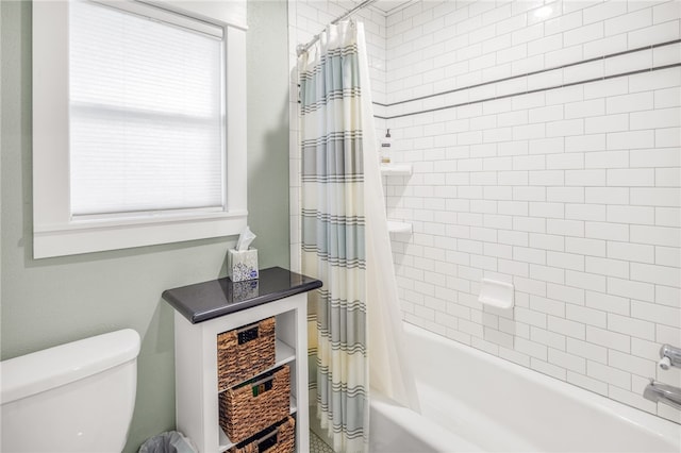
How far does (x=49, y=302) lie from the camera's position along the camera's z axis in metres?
1.19

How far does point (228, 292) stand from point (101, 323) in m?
0.49

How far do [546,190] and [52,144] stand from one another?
2.16 metres

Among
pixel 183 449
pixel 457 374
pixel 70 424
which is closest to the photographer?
pixel 70 424

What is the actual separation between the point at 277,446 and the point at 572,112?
2103 millimetres

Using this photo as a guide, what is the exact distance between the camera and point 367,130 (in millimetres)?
1458

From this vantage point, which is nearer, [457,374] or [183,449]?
[183,449]

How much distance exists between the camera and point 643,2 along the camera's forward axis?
139 centimetres

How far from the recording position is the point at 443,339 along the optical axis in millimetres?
2188

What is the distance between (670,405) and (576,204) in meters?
0.89

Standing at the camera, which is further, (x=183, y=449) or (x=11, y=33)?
(x=183, y=449)

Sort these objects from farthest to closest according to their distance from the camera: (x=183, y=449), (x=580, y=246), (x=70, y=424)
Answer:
(x=580, y=246)
(x=183, y=449)
(x=70, y=424)

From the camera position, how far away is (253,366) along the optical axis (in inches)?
55.2

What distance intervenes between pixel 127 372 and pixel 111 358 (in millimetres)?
89

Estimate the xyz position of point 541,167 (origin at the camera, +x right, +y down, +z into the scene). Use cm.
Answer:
(105, -31, 171)

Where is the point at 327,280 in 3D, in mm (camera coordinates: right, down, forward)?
(-68, 273, 1659)

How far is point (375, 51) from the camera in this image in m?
2.40

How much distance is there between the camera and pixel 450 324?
218 centimetres

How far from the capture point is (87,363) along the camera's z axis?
1083 millimetres

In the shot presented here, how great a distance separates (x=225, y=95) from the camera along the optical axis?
1.58m

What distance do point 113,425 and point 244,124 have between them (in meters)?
1.34

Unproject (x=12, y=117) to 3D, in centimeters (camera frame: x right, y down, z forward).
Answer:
(-110, -37, 109)

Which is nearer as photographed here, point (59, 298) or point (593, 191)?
point (59, 298)
